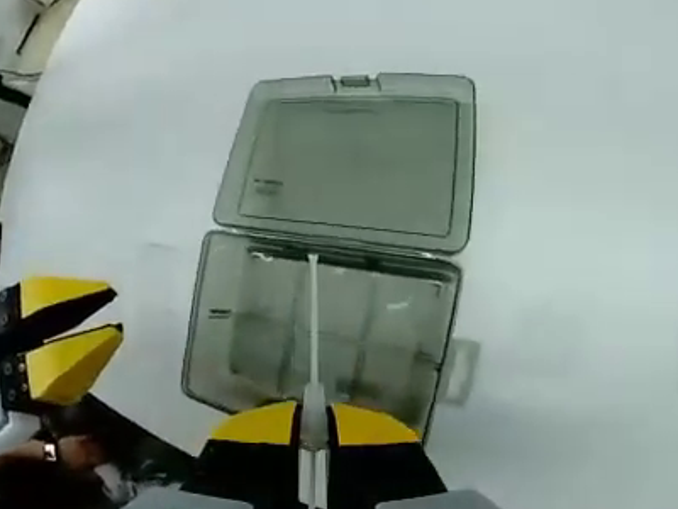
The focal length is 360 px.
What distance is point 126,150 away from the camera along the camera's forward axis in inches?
13.20

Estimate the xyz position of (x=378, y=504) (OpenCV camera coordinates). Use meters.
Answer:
(0.009, 0.049, 0.058)

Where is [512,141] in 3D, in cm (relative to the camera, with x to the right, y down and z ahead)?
(12.2, -7.7, 22.0)

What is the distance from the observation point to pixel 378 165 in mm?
227

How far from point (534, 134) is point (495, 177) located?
0.045 metres

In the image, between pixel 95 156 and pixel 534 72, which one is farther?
pixel 95 156

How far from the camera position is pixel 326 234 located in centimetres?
22.2

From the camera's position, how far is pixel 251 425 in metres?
0.087

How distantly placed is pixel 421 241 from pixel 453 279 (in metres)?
0.043

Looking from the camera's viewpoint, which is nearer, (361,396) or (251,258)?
(361,396)

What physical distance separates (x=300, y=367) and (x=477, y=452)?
0.138 meters

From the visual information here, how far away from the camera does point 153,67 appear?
0.345m

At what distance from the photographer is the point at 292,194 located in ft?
0.776

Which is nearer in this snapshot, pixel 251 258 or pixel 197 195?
pixel 251 258

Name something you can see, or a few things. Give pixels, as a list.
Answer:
- clear compartment box (348,338)

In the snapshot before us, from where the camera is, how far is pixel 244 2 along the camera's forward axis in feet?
1.031

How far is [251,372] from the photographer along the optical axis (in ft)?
0.835

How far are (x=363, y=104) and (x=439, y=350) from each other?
17.3cm
